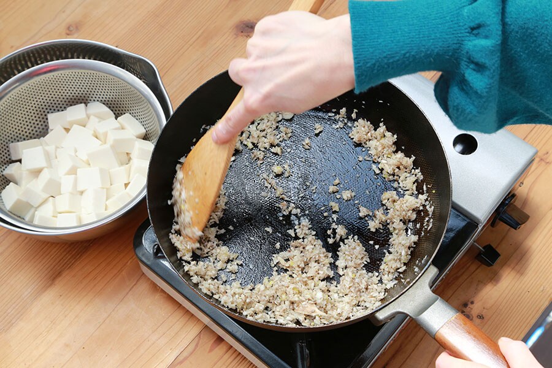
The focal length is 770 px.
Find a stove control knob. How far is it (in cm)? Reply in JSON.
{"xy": [509, 213], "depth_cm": 75.4}
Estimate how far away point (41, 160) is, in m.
0.777
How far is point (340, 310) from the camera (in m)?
0.712
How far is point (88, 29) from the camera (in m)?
0.886
